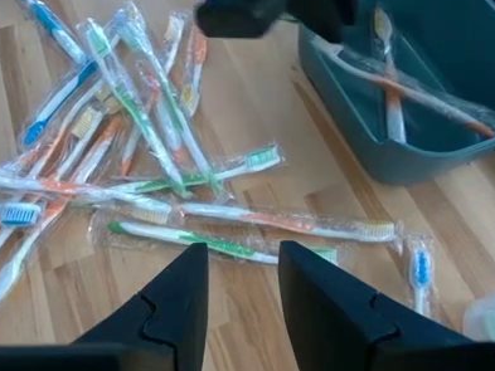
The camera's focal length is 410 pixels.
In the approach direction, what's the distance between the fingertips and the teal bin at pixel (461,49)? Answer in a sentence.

The forward offset of the teal bin from the gripper's fingertips along the approach axis is 28.8 cm.

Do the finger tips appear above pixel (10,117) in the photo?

No.

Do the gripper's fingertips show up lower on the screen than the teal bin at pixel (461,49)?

Yes.

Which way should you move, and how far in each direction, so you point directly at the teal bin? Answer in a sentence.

To line the gripper up with the teal bin, it should move 21.5 cm to the right and 4.3 cm up.

